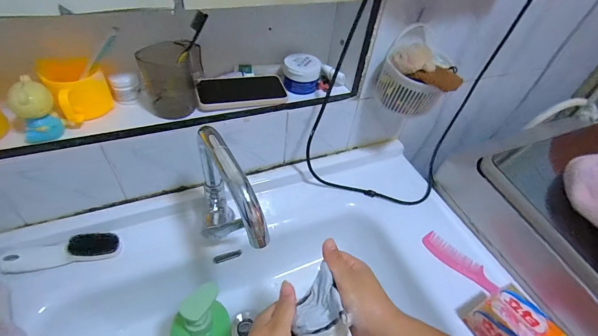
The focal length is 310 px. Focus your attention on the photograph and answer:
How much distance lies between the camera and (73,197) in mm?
517

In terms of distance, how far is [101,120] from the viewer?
473mm

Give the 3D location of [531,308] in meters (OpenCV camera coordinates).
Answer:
(0.332, 0.200, 0.441)

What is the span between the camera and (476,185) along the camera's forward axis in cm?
58.5

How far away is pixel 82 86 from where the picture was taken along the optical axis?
1.443 feet

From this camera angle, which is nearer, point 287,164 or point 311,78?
point 311,78

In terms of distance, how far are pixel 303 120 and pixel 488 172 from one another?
1.152 feet

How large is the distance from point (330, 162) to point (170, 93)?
1.098ft

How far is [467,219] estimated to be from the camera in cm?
61.1

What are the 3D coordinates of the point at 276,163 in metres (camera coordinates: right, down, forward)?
(-0.047, -0.010, 0.637)

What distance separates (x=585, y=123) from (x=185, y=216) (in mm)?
946

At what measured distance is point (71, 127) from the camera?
1.488 ft

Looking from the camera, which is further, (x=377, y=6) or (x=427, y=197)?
(x=427, y=197)

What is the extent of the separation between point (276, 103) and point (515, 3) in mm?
477

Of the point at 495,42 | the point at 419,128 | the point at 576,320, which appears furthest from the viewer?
the point at 419,128

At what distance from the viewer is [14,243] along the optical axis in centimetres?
48.8

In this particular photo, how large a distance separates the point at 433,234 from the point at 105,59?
0.633 metres

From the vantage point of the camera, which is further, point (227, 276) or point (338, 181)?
point (338, 181)

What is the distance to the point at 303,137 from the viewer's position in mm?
624

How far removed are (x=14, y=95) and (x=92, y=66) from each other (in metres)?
0.107

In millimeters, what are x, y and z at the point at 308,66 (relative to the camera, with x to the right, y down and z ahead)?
(16, -181, 551)

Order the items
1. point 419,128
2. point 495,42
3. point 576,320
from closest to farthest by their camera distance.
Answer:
point 576,320, point 495,42, point 419,128

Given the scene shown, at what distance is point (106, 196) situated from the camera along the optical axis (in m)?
0.538
